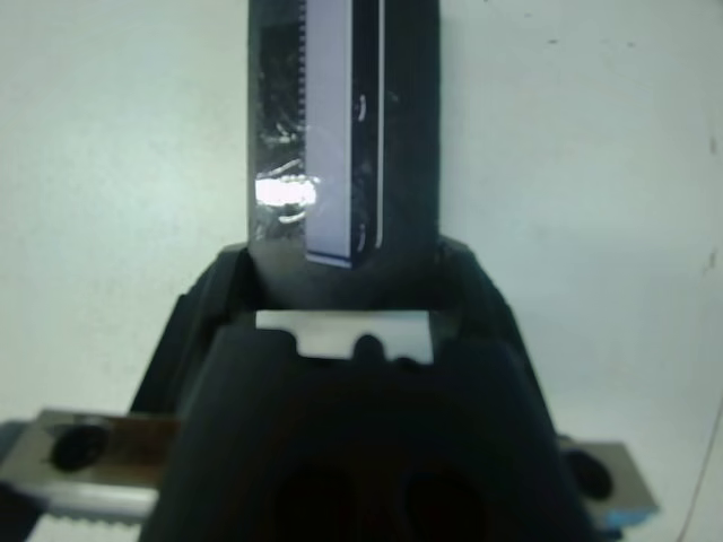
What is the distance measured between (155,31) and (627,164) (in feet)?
0.611

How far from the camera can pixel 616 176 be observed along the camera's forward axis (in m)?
0.132

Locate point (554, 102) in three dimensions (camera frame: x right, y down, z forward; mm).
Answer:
(83, -67, 129)

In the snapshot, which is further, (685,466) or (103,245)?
(685,466)

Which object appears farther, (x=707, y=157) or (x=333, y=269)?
(x=707, y=157)

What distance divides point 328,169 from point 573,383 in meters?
0.127

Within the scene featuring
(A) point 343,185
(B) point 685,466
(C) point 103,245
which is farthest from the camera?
(B) point 685,466

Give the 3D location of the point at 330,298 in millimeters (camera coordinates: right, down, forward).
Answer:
(-3, 8, 98)

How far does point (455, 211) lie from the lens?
12.7 cm

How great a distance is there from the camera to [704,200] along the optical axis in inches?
5.35

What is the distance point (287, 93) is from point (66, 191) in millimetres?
86

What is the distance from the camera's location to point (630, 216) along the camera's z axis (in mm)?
133

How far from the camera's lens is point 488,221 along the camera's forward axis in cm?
12.8

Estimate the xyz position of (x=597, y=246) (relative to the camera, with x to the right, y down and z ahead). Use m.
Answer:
(0.102, -0.010, 0.132)

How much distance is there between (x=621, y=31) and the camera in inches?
5.15

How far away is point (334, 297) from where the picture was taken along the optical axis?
9.8 cm

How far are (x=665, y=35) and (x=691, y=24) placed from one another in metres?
0.018

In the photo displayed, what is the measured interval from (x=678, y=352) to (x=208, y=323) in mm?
184

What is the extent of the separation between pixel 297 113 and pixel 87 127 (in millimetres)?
78

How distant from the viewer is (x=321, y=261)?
0.098 metres

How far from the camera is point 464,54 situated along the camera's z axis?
0.126 meters

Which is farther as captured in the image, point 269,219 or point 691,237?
point 691,237

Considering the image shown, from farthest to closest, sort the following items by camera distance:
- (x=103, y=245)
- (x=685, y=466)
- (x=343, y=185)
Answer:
1. (x=685, y=466)
2. (x=103, y=245)
3. (x=343, y=185)
